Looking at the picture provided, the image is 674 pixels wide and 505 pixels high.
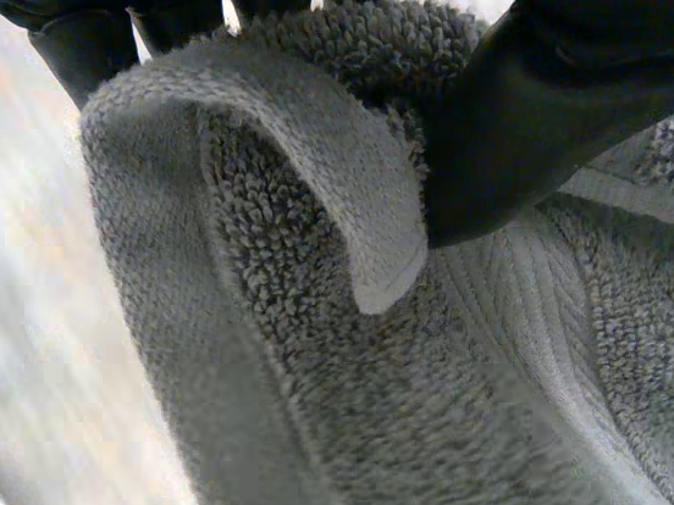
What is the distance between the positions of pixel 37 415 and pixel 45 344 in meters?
0.077

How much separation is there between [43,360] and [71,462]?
117mm

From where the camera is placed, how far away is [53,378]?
0.500 meters

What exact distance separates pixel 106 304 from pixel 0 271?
106 millimetres

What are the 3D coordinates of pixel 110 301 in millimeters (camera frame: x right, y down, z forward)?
(-243, 53, 511)

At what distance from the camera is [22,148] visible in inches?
19.05

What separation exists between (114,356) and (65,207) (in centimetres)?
16.5

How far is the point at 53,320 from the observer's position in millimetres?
498

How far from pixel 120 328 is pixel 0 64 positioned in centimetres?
28.8

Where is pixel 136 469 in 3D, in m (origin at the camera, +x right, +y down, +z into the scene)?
(-0.225, 0.243, 0.525)

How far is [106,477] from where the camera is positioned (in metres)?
0.518

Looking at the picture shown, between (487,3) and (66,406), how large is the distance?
685mm

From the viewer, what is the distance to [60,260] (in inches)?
19.56

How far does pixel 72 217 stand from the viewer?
1.634 ft

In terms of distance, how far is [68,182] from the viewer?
0.496 metres

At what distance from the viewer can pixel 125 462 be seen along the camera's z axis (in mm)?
522

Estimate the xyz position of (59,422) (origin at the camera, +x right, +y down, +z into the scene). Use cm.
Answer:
(-29.7, 18.3, 50.3)

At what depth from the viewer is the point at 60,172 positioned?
0.493 metres
